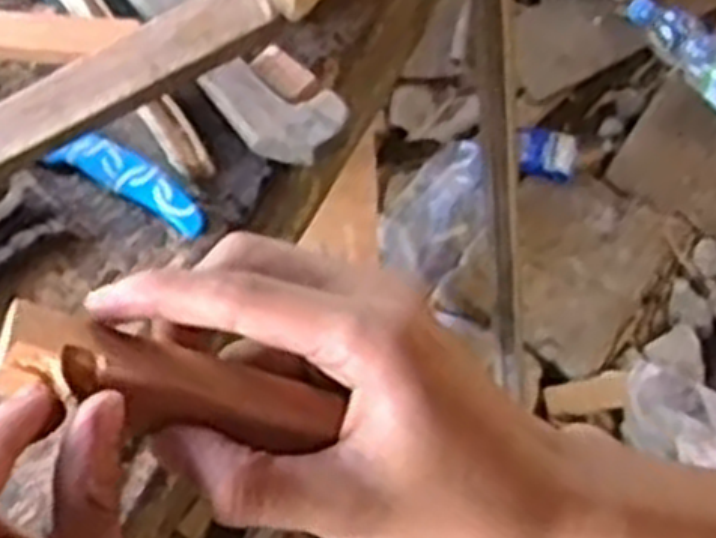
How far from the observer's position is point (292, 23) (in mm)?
665

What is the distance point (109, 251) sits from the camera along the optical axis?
59.9 cm

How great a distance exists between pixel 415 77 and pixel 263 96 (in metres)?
0.94

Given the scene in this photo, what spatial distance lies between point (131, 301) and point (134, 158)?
28.0 cm

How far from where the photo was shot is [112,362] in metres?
0.34

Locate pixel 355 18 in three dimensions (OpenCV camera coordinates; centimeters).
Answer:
(-0.1, -14.2, 67.5)

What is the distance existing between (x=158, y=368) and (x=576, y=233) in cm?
113.8

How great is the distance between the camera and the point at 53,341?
33.5 centimetres

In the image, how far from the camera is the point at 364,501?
347 mm

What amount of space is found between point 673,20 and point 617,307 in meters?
0.41

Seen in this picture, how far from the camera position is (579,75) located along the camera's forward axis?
155.8 centimetres

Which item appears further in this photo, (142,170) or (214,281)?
(142,170)

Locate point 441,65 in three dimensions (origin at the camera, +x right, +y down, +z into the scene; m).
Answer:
(0.107, -0.262, 1.532)

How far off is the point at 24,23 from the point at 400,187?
886 mm

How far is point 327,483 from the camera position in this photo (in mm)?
346

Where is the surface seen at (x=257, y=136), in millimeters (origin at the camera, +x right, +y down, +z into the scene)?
(-51, -68, 611)

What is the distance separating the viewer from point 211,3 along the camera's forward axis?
54.6 centimetres

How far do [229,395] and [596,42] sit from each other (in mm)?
1318

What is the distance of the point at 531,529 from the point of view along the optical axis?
35.9 cm
